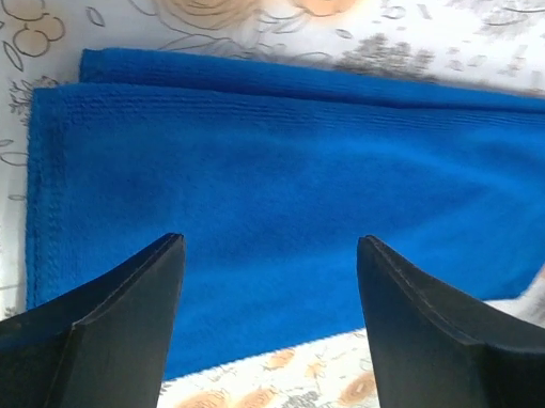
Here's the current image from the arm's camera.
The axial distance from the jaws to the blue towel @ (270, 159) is 39 millimetres.
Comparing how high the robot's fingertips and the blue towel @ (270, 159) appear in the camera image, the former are lower.
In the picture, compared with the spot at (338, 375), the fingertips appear higher.
